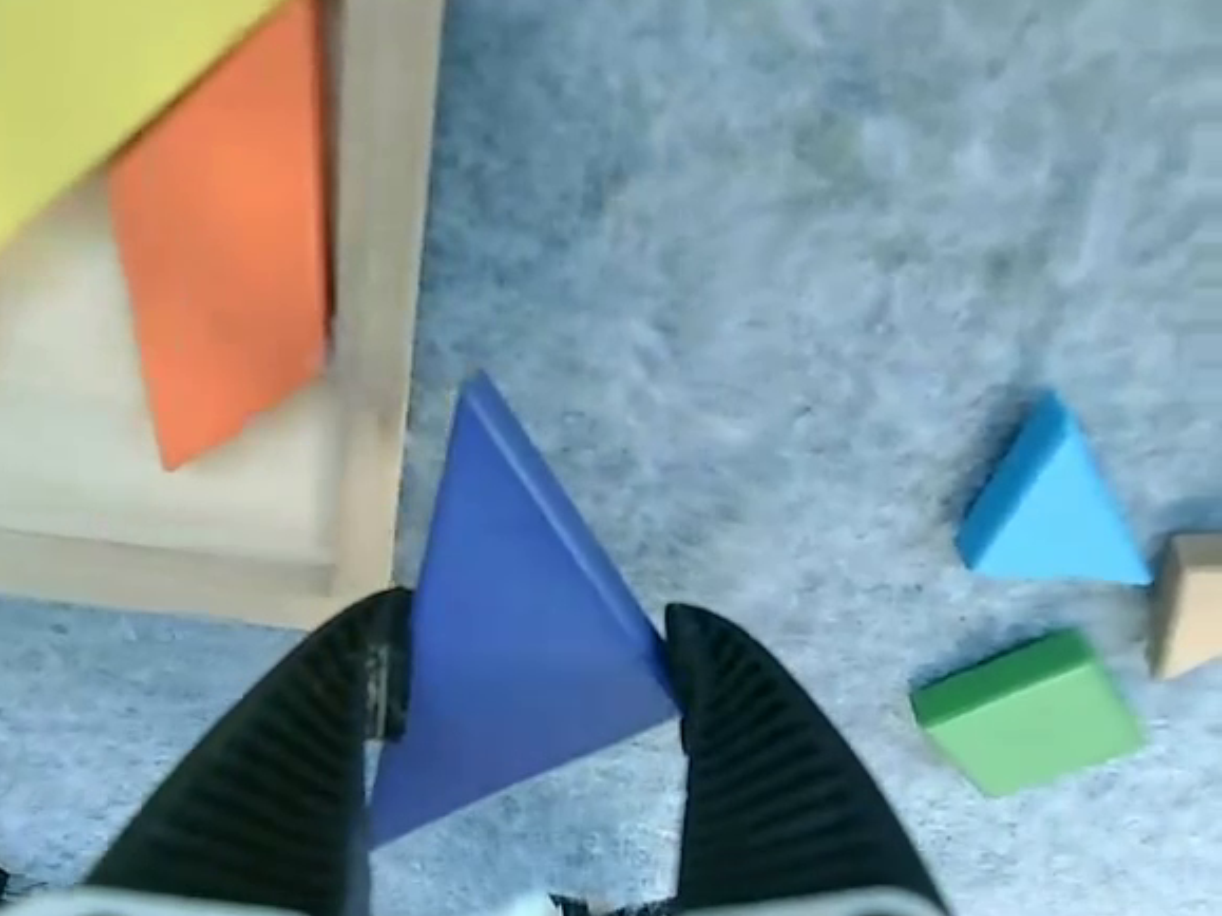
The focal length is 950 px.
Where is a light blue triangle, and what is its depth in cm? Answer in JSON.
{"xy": [1052, 505], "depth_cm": 14.8}
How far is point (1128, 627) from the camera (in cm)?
18.3
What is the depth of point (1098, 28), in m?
0.110
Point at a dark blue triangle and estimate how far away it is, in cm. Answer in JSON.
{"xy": [507, 615], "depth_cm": 11.5}
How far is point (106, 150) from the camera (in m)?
0.111
